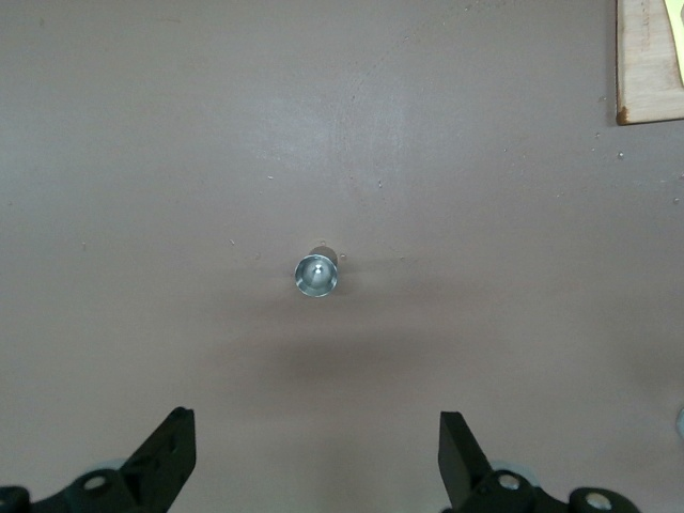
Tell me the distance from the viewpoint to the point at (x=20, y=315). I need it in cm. 57.9 centimetres
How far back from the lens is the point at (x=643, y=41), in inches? 20.0 inches
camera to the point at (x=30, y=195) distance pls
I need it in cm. 55.4 centimetres
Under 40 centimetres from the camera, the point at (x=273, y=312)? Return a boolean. false
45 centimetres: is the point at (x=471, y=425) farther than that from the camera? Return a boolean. true
